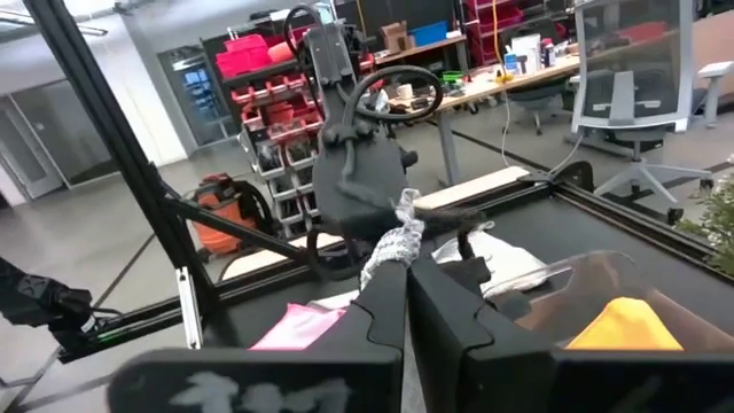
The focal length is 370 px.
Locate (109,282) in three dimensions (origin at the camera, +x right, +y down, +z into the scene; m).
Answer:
(-2.002, 0.566, 2.839)

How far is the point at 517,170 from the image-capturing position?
92.3 centimetres

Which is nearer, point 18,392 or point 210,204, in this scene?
point 18,392

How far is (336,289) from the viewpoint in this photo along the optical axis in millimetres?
657

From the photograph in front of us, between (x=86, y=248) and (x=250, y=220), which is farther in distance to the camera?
(x=86, y=248)

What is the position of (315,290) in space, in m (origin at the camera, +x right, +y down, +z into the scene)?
(-0.096, 0.147, 0.672)

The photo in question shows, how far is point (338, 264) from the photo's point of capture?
719mm

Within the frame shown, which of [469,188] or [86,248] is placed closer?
[469,188]

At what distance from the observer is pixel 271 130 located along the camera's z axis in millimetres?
2257

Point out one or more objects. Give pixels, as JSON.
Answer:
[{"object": "corner tuft", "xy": [395, 239]}]

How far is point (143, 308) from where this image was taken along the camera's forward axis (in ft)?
2.398

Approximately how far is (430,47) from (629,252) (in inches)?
158.18

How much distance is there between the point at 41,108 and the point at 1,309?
5941 mm

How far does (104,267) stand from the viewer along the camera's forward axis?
3110 millimetres

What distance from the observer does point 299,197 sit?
7.853 feet

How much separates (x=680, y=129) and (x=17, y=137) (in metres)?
6.992

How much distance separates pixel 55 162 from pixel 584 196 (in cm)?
658.8

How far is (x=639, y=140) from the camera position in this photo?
206.2cm
